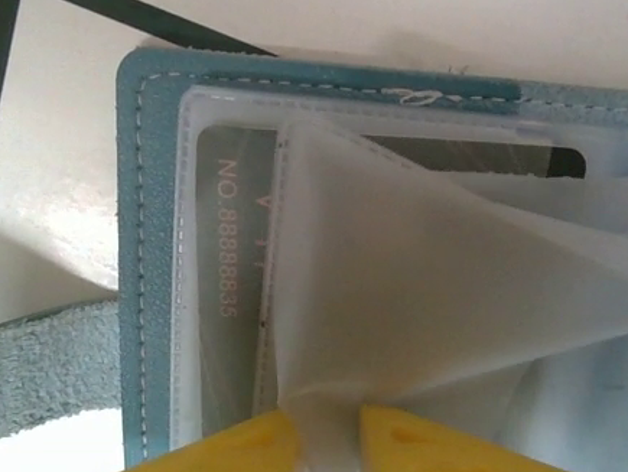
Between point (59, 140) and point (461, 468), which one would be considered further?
point (59, 140)

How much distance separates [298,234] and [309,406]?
0.03m

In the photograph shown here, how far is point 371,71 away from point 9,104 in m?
0.06

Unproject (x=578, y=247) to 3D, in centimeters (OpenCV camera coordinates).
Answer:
(3.7, 0.2, 7.9)

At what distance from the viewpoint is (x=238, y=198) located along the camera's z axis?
0.08m

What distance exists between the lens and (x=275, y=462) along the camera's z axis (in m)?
0.07

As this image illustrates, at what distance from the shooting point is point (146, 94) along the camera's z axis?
8.1cm

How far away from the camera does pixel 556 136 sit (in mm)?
79

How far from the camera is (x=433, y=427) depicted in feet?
0.26

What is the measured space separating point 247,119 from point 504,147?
0.04 metres

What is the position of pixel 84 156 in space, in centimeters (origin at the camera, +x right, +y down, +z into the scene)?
(-3.7, -1.3, 9.1)

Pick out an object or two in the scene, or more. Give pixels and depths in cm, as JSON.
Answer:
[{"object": "dark credit card", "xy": [227, 295], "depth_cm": 8.7}, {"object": "translucent sleeve page", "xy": [438, 280], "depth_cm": 8.0}]

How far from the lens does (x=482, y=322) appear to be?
80 millimetres

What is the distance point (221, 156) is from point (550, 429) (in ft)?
0.22

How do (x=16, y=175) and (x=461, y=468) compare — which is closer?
(x=461, y=468)

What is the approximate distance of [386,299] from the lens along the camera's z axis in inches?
3.20

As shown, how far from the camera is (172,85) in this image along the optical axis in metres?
0.08
